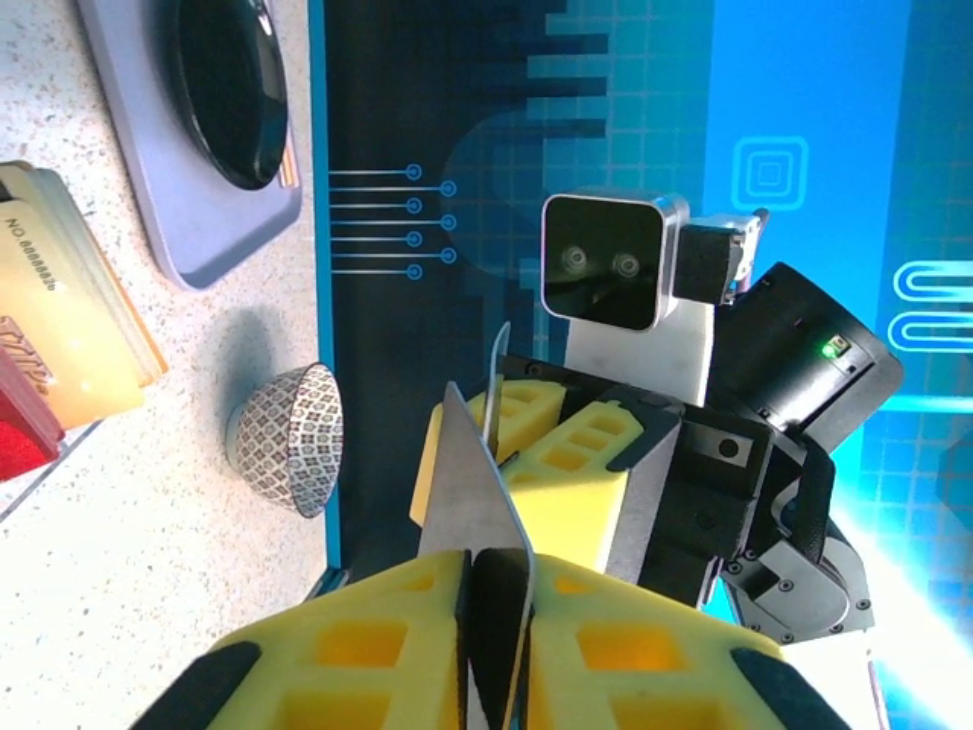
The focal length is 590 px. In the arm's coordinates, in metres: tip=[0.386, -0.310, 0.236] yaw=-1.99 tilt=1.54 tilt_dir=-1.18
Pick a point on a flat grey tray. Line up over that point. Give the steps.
Flat grey tray: pixel (199, 228)
Spot straight below the gripper: left of the image
Gap right in the image ≈ 0.224 m
Gap up in the image ≈ 0.214 m
Image right, in the arm's axes = (cos(yaw), sin(yaw)) = (cos(-1.99), sin(-1.99)) = (-0.407, -0.913)
Image up, in the arm's axes = (-sin(yaw), cos(yaw)) = (0.913, -0.407)
Move = gap right × image right + gap up × image up = 0.224 × (-0.407, -0.913) + 0.214 × (0.913, -0.407) = (0.104, -0.292) m
New position = tip + move = (0.386, -0.310) + (0.104, -0.292) = (0.490, -0.602) m
Length of the move = √(0.104² + (-0.292)²) = 0.310 m
Lined up already (within 0.02 m)? 0.310 ≥ 0.02, so no
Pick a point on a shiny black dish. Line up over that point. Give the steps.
Shiny black dish: pixel (230, 84)
Spot straight below the gripper: left of the image
Gap right in the image ≈ 0.205 m
Gap up in the image ≈ 0.317 m
Image right, in the arm's axes = (cos(yaw), sin(yaw)) = (cos(-1.99), sin(-1.99)) = (-0.407, -0.913)
Image up, in the arm's axes = (-sin(yaw), cos(yaw)) = (0.913, -0.407)
Move = gap right × image right + gap up × image up = 0.205 × (-0.407, -0.913) + 0.317 × (0.913, -0.407) = (0.206, -0.316) m
New position = tip + move = (0.386, -0.310) + (0.206, -0.316) = (0.592, -0.626) m
Length of the move = √(0.206² + (-0.316)²) = 0.377 m
Lined up already (within 0.02 m)? 0.377 ≥ 0.02, so no
